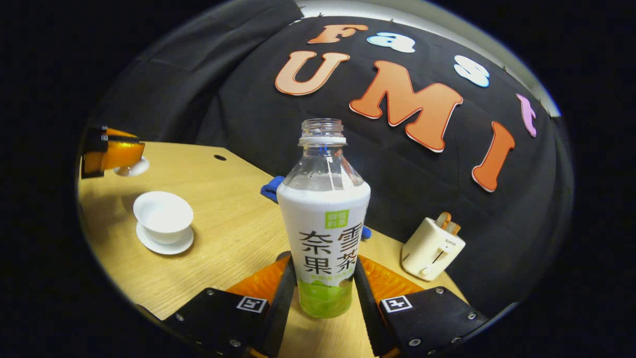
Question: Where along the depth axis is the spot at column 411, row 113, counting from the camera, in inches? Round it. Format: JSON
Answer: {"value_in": 17}

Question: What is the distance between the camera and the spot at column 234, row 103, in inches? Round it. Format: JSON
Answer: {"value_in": 25}

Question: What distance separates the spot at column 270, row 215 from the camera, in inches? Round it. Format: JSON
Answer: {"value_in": 14}

